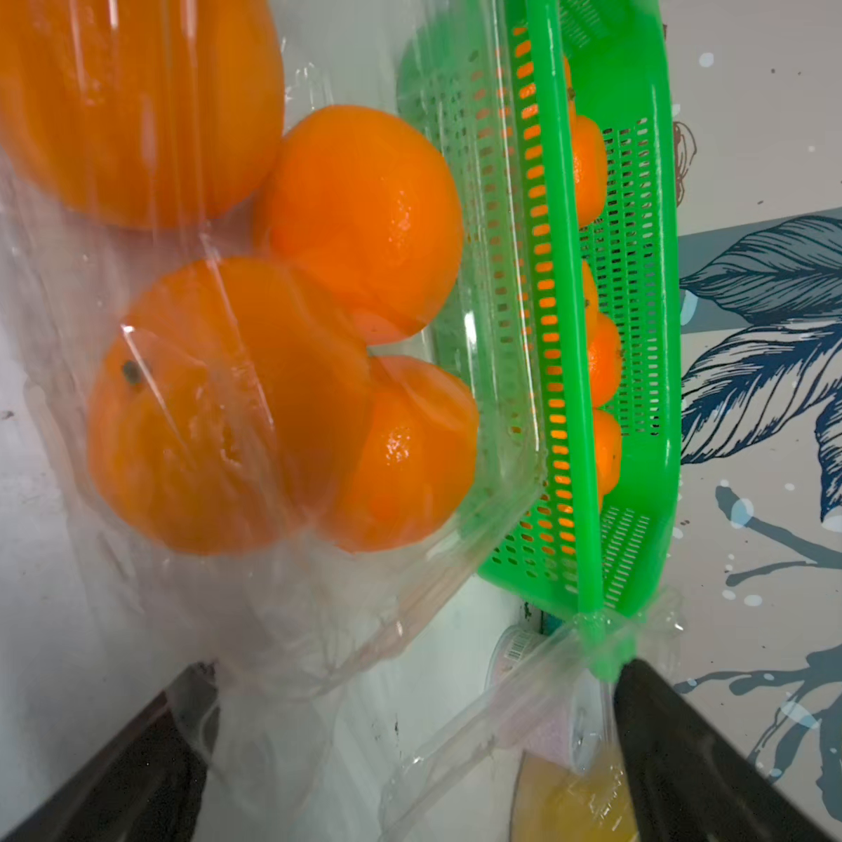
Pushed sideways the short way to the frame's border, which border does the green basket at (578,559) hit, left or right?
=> Right
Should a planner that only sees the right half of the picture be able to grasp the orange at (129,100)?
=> No
